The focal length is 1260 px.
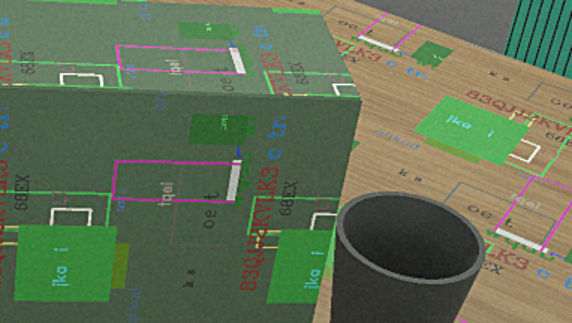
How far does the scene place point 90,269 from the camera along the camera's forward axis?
1.372 ft

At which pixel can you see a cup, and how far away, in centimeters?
[390, 307], 54.0 centimeters

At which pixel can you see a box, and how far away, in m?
[113,228], 0.410 m

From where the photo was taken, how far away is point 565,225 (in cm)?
72.2

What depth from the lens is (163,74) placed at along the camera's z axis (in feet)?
1.29

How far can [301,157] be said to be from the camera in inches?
16.09

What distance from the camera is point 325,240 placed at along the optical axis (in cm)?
43.0

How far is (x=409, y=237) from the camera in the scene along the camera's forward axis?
0.59 meters

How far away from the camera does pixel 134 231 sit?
1.353 ft
